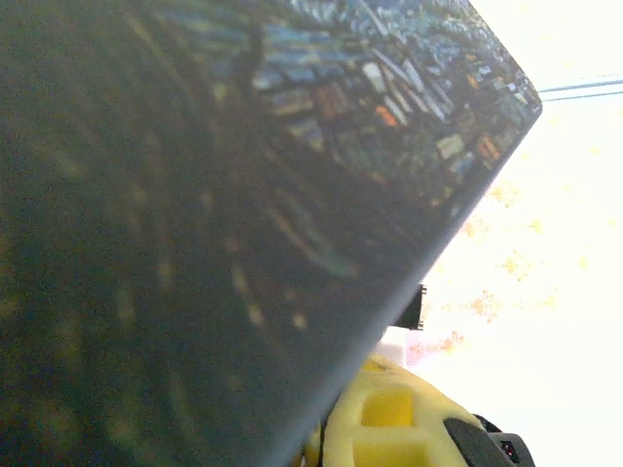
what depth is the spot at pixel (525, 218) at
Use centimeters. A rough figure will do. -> 71
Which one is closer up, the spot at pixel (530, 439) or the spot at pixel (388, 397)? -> spot at pixel (388, 397)
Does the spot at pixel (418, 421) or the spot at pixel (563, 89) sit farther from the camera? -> spot at pixel (563, 89)
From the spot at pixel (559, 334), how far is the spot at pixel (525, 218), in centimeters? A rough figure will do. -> 21
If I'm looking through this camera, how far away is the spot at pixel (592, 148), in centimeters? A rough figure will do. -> 71
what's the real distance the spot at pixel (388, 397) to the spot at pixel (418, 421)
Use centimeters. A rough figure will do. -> 1
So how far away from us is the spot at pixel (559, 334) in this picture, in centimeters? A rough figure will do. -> 65
